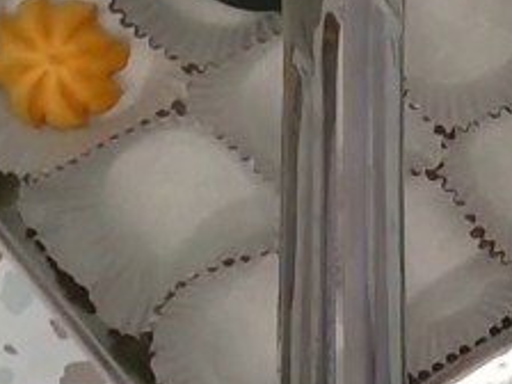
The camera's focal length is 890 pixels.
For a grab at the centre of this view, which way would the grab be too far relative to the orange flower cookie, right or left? right
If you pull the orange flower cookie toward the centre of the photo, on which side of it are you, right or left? right
